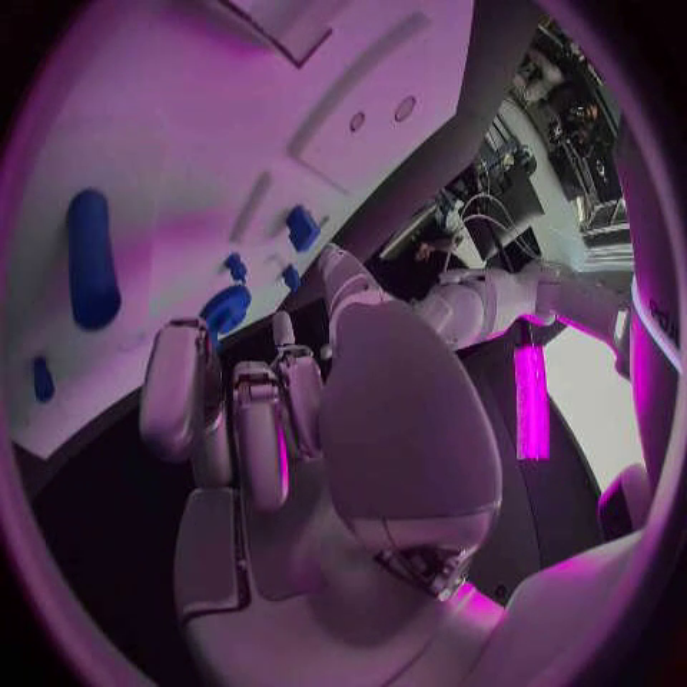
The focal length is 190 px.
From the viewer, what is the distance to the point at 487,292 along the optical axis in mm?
247

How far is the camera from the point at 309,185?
0.450 ft

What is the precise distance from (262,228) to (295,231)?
0.028m

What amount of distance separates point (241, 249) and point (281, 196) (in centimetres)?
5.0

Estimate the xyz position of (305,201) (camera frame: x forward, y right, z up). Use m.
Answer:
(0.150, -0.028, 0.099)

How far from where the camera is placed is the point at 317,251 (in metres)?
0.274

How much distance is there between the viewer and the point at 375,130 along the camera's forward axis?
117mm

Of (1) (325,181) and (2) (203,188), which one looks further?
(1) (325,181)

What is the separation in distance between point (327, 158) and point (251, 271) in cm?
12.0

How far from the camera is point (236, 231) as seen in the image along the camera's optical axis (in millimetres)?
123

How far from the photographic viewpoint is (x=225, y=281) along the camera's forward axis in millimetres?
164

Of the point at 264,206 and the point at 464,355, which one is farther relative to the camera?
the point at 464,355

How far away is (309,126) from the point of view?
88 millimetres

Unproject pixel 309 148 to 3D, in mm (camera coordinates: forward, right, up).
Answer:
(100, -18, 100)

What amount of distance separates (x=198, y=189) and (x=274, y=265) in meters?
0.144

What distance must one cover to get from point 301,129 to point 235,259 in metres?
0.096

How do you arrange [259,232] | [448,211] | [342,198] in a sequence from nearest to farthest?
[259,232], [342,198], [448,211]

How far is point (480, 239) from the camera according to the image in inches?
41.18

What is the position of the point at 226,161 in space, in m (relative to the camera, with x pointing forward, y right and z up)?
(0.074, -0.057, 0.076)

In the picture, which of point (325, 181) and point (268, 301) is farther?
point (268, 301)

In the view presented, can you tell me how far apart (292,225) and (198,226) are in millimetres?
74

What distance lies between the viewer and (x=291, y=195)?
0.436 ft

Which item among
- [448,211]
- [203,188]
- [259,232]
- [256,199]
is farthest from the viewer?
[448,211]
